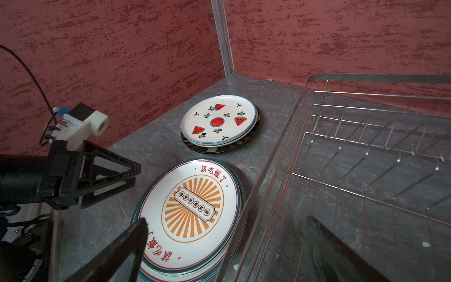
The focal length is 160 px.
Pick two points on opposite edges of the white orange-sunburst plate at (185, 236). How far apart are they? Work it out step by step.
Real span ≈ 17.7 cm
Edges: (178, 165), (199, 263)
Span in the image = √((199 - 178)² + (263 - 165)²) = 100 px
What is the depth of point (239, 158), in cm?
36.6
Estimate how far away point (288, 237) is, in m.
0.236
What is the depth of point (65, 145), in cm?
20.5
